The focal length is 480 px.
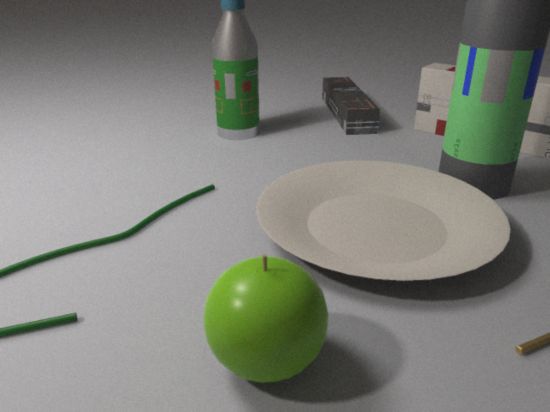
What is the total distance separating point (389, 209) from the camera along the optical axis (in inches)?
18.68

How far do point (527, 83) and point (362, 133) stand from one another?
10.18 inches

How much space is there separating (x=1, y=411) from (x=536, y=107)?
61.4 cm

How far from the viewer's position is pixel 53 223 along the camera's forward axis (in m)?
0.461

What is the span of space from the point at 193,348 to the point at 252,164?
30.9 centimetres

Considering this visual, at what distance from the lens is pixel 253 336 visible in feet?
0.831

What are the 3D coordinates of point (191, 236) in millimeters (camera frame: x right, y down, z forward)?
(-77, 28, 439)

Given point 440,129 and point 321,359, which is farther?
point 440,129

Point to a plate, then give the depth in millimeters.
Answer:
(382, 220), 455 millimeters

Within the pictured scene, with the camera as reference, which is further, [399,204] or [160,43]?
[160,43]

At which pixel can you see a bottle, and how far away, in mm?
(235,75), 621 mm

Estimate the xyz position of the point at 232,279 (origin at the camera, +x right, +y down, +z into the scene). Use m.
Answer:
(-0.024, 0.042, 0.273)

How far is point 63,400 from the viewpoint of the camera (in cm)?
27.9

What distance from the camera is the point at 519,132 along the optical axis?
0.471 meters

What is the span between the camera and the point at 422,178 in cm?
50.7

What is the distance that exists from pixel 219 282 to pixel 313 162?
33.6 centimetres

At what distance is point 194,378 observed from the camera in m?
0.292

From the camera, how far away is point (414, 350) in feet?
1.022

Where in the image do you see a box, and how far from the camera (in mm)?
(351, 106), 672 mm
